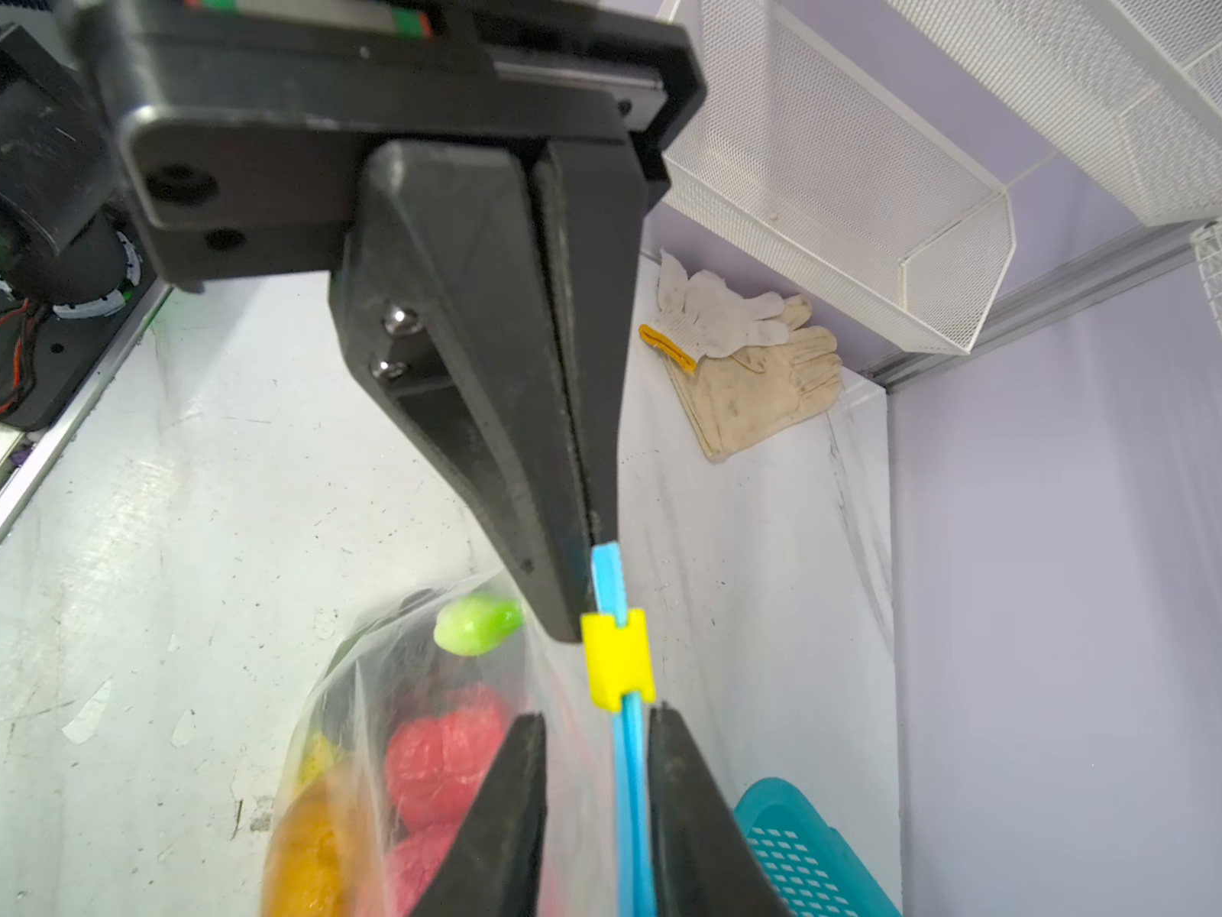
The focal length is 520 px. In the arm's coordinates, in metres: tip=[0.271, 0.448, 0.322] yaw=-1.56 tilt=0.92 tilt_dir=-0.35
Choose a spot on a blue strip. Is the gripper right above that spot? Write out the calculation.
Blue strip: at (611, 583)
Going straight down, the gripper lands at: (584, 737)
Error right in the image ≈ -0.001 m
Error up in the image ≈ 0.024 m
Image right, in the arm's axes = (cos(yaw), sin(yaw)) = (cos(-1.56), sin(-1.56)) = (0.011, -1.000)
Image up, in the arm's axes = (-sin(yaw), cos(yaw)) = (1.000, 0.011)
Move = error right · image right + error up · image up = -0.001 · (0.011, -1.000) + 0.024 · (1.000, 0.011) = (0.024, 0.001) m
New position = tip + move = (0.271, 0.448) + (0.024, 0.001) = (0.295, 0.449) m
Length of the move = √(0.024² + 0.001²) = 0.024 m
Lined up (within 0.02 m)? 0.024 ≥ 0.02, so no
